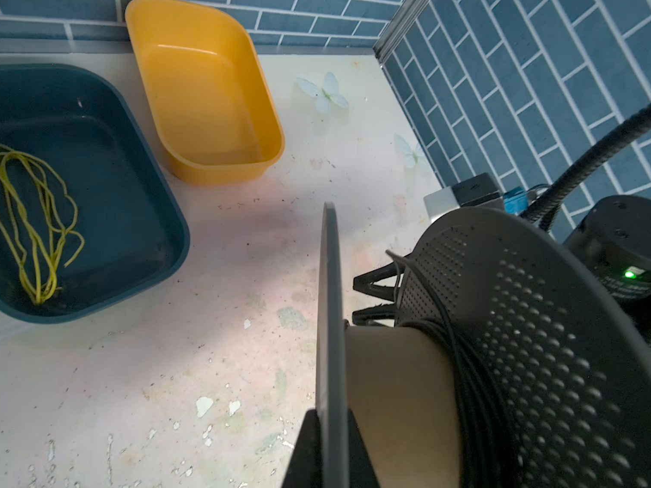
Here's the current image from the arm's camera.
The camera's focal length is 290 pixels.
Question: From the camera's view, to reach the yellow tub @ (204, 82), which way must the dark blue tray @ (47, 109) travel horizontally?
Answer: Right.

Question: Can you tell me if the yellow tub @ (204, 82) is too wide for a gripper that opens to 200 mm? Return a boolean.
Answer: False

